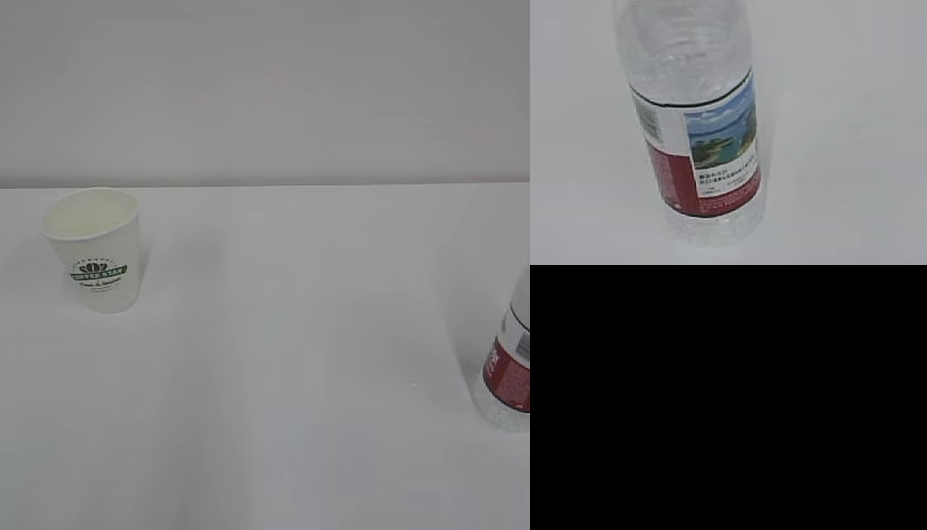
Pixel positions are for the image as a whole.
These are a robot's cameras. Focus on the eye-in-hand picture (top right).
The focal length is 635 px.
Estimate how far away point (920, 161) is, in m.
0.432
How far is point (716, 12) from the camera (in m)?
0.279
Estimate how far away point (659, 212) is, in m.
0.409
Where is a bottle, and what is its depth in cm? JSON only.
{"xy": [687, 81], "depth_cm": 29.0}
